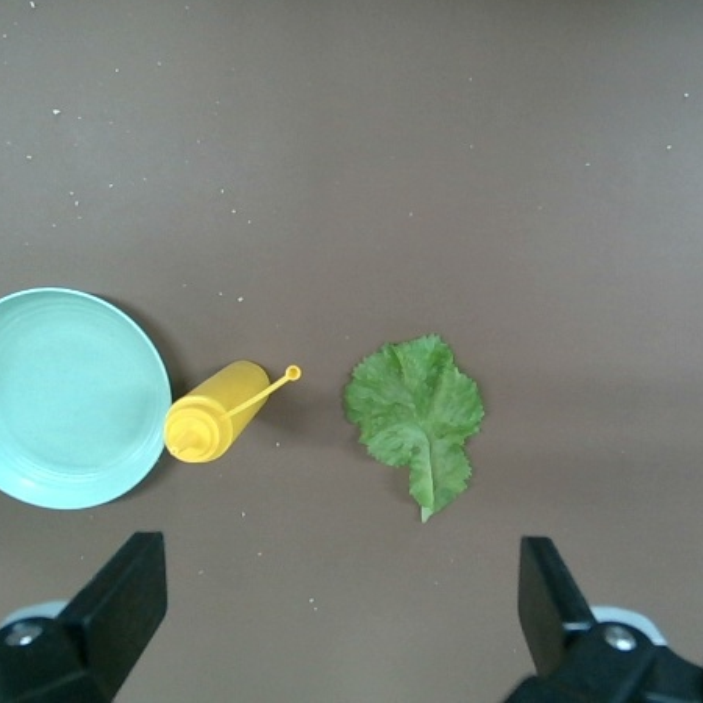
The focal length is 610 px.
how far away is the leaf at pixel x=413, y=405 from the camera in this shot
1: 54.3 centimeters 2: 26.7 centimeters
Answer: 1
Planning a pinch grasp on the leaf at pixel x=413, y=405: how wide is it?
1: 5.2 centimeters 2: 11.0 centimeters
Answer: 2
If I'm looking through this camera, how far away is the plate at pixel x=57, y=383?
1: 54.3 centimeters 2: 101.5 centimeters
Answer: 1
